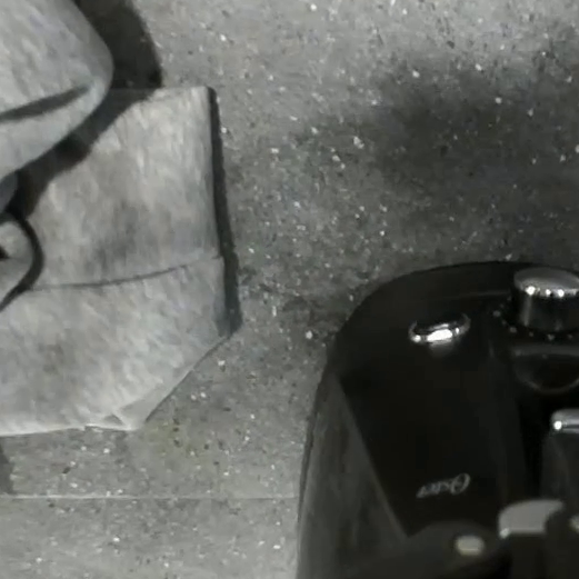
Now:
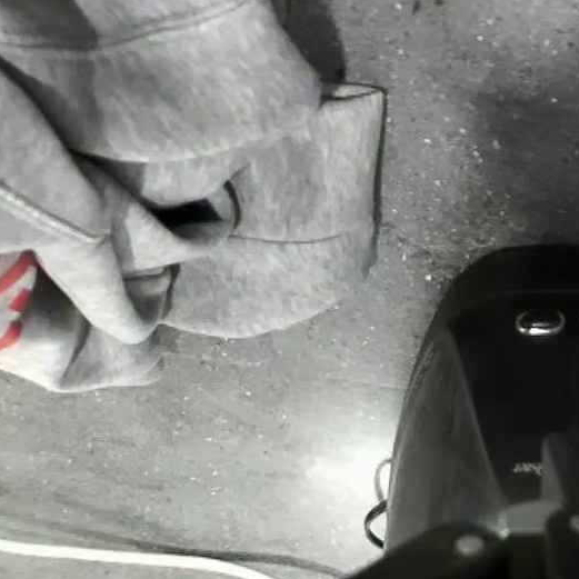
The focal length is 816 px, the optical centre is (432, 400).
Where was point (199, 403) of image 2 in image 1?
[57, 565]
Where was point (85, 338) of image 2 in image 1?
out of view
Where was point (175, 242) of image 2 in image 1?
out of view
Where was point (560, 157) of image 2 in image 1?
[437, 148]
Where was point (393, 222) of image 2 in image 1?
[253, 266]
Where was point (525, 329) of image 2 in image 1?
[420, 337]
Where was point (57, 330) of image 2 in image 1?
out of view
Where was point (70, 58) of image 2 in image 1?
out of view
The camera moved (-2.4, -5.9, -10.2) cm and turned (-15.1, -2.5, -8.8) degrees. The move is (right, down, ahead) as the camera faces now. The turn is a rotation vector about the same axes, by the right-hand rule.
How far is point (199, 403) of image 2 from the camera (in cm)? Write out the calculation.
Same point in image 1: (57, 565)
Lens distortion: small
Corrected for the turn = (57, 565) rotated by (15.1, 2.5, 8.8) degrees = (99, 293)
Parallax in y = 293 - 403 = -110 px
Pixels from centre = 293 - 400 = -107 px
Depth = (focal length * move down - pixels from centre * move ahead) / parallax = (816 * (-5.9) - (-107) * (-10.2)) / (-110) = (-4814.4 - 1091.4) / (-110) = -5905.8 / (-110) = 53.7 cm
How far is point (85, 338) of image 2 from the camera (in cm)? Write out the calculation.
Same point in image 1: out of view, so can't triangulate
Estimated depth: about 41.6 cm
